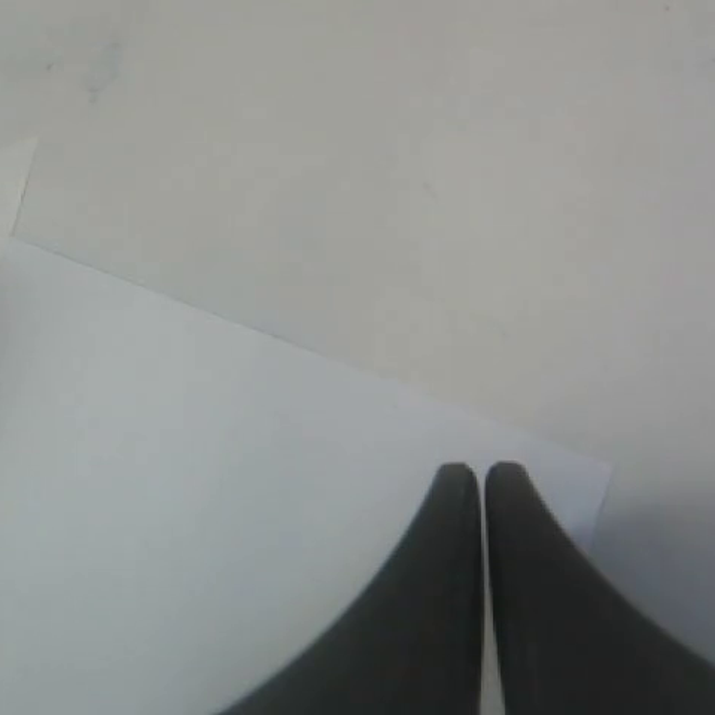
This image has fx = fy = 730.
Query: In a straight line, how far is the paper near <206, 483> from the fingertips? Reply in plain English.
Result: 0.075 m away.
